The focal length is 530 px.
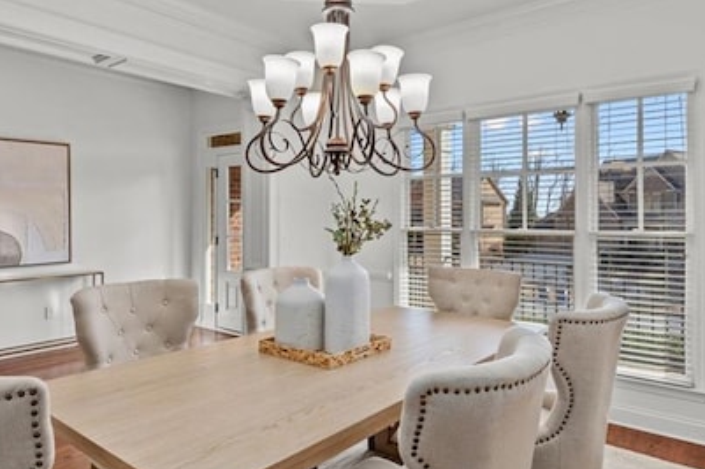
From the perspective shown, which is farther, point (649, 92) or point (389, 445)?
point (649, 92)

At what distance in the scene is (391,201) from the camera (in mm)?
4312

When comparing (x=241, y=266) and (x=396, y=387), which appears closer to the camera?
(x=396, y=387)

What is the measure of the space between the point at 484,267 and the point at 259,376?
2402mm

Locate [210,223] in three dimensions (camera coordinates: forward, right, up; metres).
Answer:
(5.99, -1.60, 0.12)

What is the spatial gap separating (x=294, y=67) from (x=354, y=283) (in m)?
0.85

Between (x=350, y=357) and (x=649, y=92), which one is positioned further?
(x=649, y=92)

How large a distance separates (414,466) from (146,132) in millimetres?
5493

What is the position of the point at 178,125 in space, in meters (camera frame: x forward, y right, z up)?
(6.02, -1.98, 1.24)

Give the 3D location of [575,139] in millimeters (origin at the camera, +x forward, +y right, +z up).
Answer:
(3443, 1441, 616)

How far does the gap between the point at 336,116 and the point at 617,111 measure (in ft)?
6.63

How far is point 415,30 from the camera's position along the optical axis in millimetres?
4033

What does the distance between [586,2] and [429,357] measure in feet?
8.46

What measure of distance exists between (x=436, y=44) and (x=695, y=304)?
2.46 meters

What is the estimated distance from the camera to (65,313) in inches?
203

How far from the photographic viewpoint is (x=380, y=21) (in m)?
3.86

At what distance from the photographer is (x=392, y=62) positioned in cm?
223

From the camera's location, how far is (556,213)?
3559 millimetres

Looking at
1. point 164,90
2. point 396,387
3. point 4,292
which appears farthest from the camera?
point 164,90

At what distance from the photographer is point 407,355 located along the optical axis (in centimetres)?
215

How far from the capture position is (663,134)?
314cm

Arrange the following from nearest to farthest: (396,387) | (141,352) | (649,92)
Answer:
(396,387)
(141,352)
(649,92)

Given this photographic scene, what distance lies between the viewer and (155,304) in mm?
2515
